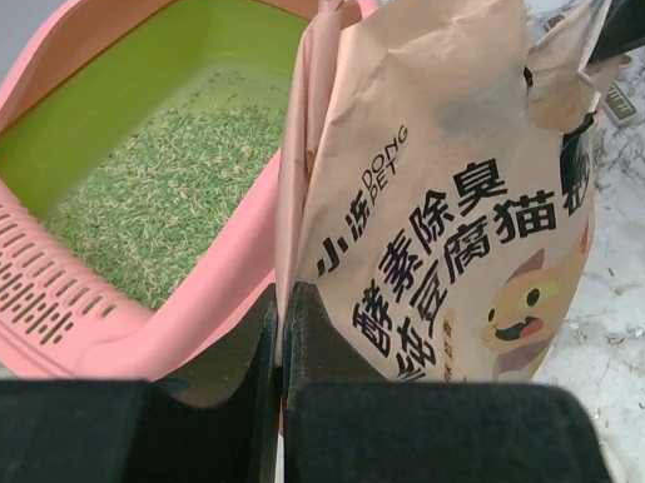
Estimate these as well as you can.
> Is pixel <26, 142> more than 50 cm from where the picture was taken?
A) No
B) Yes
A
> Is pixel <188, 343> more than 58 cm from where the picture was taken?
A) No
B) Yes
A
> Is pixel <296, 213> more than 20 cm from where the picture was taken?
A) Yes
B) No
B
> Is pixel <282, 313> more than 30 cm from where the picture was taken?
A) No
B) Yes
A
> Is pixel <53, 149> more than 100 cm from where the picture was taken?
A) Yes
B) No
B
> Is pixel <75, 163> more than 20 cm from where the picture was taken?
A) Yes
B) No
A
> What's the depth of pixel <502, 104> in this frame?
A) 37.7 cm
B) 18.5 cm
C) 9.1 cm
B
